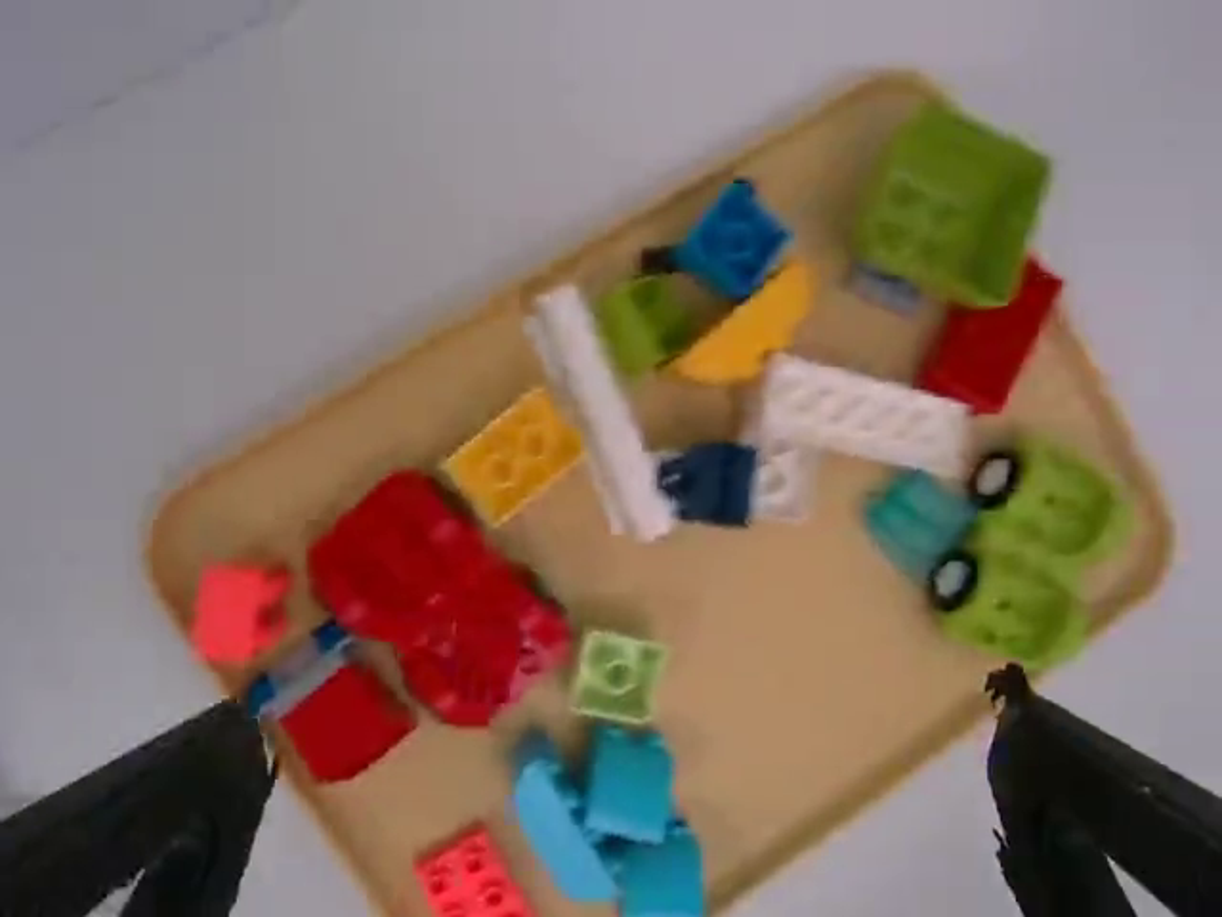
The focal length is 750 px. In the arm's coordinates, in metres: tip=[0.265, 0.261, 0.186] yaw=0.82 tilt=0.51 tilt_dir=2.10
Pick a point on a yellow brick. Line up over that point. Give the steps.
Yellow brick: pixel (514, 457)
Where the gripper would land: (547, 566)
Gap right in the image ≈ -0.013 m
Gap up in the image ≈ 0.045 m
Image right, in the arm's axes = (cos(yaw), sin(yaw)) = (cos(0.82), sin(0.82)) = (0.682, 0.731)
Image up, in the arm's axes = (-sin(yaw), cos(yaw)) = (-0.731, 0.682)
Move = gap right · image right + gap up · image up = -0.013 · (0.682, 0.731) + 0.045 · (-0.731, 0.682) = (-0.042, 0.021) m
Goal = tip + move = (0.265, 0.261) + (-0.042, 0.021) = (0.223, 0.282) m
Length of the move = √((-0.042)² + 0.021²) = 0.047 m
Lined up to begin with (within 0.02 m)? 0.047 ≥ 0.02, so no
